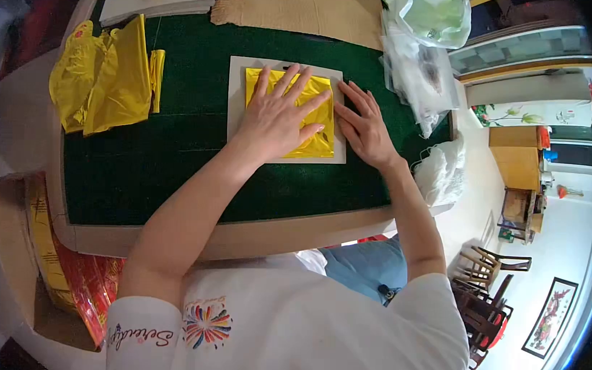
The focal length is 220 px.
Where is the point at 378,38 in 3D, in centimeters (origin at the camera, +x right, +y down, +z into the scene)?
(17.9, -30.3, 36.7)

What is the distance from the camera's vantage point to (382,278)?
23.84 inches

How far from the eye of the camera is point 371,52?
14.47 inches

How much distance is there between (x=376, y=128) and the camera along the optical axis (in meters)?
0.335

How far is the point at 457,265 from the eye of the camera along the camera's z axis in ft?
8.435

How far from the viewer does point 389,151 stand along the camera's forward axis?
33.9 centimetres

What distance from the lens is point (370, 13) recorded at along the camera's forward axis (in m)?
0.353

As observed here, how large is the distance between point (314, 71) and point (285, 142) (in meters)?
0.152

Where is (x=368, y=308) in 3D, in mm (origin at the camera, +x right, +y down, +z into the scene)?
(97, 161, 245)

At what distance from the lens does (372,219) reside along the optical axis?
0.391 meters

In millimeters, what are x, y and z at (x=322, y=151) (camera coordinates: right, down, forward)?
(42, -52, 341)

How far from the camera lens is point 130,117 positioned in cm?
22.0

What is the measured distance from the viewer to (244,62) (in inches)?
11.32
